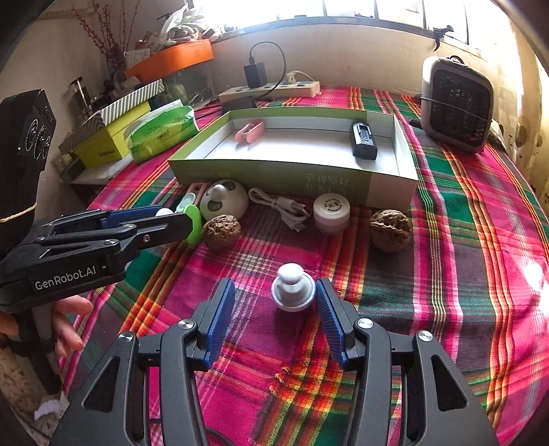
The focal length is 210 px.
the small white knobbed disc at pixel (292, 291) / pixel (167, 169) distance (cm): 26.4
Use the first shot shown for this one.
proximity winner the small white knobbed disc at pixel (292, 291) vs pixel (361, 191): small white knobbed disc at pixel (292, 291)
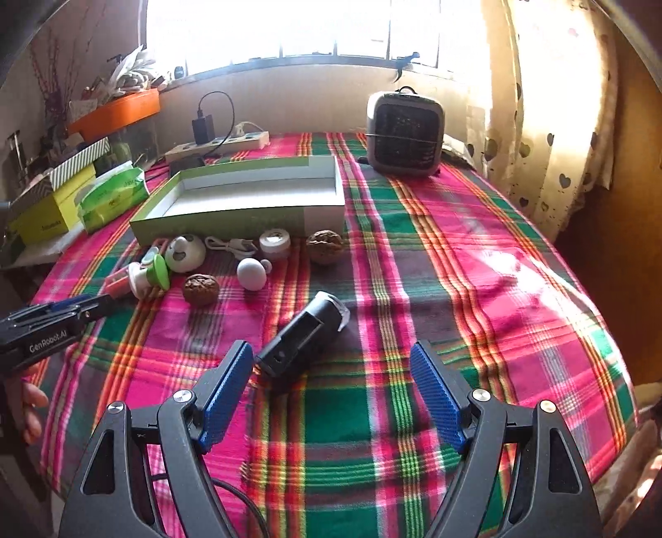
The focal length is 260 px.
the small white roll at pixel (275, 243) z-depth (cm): 21.1
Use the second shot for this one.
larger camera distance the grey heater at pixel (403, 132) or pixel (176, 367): grey heater at pixel (403, 132)
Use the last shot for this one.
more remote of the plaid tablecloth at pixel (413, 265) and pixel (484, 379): plaid tablecloth at pixel (413, 265)
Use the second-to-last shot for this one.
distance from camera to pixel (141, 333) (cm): 12.1
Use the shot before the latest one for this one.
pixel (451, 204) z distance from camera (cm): 14.7
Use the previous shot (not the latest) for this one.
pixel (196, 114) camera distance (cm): 45.6
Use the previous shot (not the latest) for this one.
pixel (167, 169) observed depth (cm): 27.5
